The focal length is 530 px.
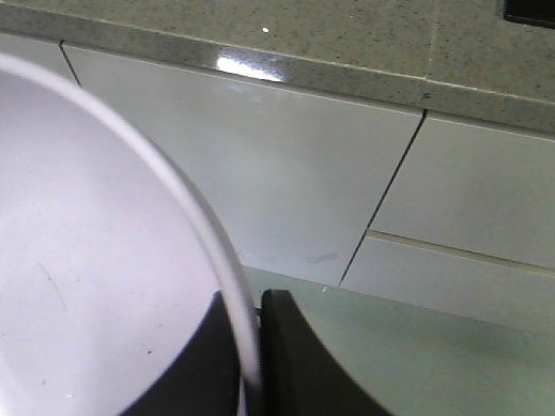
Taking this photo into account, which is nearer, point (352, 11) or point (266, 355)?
point (266, 355)

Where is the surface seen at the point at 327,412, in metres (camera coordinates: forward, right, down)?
(0.073, 0.007, 0.027)

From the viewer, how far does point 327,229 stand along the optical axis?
894 mm

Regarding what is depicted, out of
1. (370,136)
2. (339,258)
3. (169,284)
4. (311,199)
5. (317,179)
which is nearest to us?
(169,284)

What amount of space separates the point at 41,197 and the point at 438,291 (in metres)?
0.976

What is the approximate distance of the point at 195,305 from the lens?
0.145 m

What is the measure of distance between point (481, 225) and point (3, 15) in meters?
0.651

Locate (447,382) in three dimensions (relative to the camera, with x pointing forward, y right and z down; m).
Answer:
(1.157, 0.360, 0.370)

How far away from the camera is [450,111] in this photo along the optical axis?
0.532 m

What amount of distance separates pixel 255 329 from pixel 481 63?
0.480m

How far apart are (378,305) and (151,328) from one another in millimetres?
1122

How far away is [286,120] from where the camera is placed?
2.038ft

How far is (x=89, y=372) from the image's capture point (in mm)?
161

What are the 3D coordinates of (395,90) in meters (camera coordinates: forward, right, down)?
(0.525, 0.115, -0.116)

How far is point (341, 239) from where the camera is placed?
0.920 meters

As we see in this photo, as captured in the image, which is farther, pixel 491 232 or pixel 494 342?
pixel 494 342

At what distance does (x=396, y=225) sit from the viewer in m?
0.816

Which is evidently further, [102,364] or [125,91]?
[125,91]

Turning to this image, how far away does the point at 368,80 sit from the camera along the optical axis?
1.707 feet

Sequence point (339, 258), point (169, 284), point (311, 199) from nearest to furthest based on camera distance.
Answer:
point (169, 284) → point (311, 199) → point (339, 258)

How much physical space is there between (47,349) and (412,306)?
114.1 centimetres

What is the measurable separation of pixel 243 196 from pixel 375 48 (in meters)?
0.393

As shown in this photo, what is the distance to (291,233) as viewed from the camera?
3.137 ft
